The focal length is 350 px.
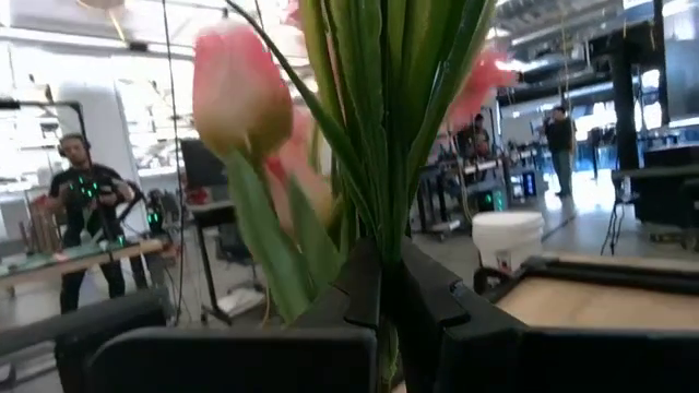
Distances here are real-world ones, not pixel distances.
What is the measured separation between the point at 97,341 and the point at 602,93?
5986mm

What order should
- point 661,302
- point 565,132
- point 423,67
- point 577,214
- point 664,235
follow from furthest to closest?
1. point 565,132
2. point 577,214
3. point 664,235
4. point 661,302
5. point 423,67

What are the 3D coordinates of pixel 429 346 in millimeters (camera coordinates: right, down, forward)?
(15, 28, 66)

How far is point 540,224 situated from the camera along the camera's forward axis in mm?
2300

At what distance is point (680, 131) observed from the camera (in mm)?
959

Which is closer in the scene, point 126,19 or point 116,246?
point 116,246

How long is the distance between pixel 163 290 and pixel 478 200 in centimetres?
406.7

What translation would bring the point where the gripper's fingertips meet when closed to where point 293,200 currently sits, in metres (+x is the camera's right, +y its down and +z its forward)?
(-0.033, -0.019, 0.027)

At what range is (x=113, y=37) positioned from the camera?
4.070 meters

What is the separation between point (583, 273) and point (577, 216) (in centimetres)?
415.1

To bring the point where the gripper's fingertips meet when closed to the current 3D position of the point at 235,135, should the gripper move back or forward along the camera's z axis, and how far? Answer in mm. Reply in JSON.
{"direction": "forward", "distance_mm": 32}

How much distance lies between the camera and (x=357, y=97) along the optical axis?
3.63 inches

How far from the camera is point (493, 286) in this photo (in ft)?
2.242

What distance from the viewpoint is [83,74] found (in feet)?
13.023

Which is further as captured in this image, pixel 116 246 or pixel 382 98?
pixel 116 246

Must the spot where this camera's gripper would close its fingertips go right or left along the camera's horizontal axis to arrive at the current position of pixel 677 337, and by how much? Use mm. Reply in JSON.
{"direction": "right", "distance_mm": 22}

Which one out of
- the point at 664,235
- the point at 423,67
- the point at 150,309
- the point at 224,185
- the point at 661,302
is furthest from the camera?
the point at 664,235

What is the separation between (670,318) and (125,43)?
5283mm

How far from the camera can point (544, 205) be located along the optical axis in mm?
4822

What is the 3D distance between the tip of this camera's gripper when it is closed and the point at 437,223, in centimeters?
501.6

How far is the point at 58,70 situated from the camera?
3835mm

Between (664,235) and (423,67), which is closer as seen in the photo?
(423,67)

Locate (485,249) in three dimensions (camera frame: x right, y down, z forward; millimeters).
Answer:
(922, 341, 2442)

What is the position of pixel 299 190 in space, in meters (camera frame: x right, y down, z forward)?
(-0.020, -0.004, 0.136)

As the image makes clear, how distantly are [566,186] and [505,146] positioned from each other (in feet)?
3.267

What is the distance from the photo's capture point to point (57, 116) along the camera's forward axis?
131.95 inches

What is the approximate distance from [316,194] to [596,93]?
233.15 inches
